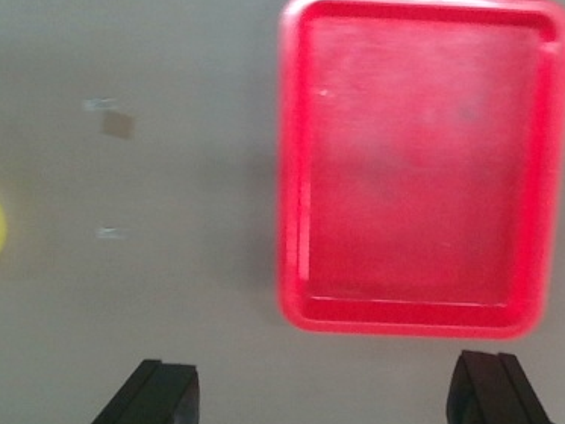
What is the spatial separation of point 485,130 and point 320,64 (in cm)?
17.2

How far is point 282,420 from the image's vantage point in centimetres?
66.5

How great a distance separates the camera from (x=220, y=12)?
0.555m

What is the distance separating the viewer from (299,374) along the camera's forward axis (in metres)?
0.647

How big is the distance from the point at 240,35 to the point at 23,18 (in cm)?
20.7

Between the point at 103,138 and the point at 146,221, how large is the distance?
93mm

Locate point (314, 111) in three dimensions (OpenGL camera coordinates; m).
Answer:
(0.032, 0.097, -0.564)

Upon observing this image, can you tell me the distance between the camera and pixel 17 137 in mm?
618

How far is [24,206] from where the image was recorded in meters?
0.638

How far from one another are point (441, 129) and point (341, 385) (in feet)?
0.975

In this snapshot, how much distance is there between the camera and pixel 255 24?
0.553 m

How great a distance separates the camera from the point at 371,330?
593 millimetres

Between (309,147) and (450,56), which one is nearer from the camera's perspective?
(450,56)

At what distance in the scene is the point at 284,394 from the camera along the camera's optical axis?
2.153ft

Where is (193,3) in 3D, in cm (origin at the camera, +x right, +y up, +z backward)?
(-8.3, 19.6, -55.6)

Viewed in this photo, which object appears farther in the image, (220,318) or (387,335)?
(220,318)

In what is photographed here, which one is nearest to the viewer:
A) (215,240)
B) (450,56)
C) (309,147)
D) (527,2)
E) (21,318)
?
(527,2)

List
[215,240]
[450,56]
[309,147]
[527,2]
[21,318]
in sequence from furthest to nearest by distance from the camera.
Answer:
[21,318]
[215,240]
[309,147]
[450,56]
[527,2]

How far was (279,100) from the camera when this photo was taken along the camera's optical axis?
56.9 cm

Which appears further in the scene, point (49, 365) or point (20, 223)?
point (49, 365)

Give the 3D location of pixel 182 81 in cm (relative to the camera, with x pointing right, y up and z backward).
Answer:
(-9.5, 12.7, -57.8)

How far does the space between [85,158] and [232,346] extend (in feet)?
0.807

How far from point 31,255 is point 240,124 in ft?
0.865
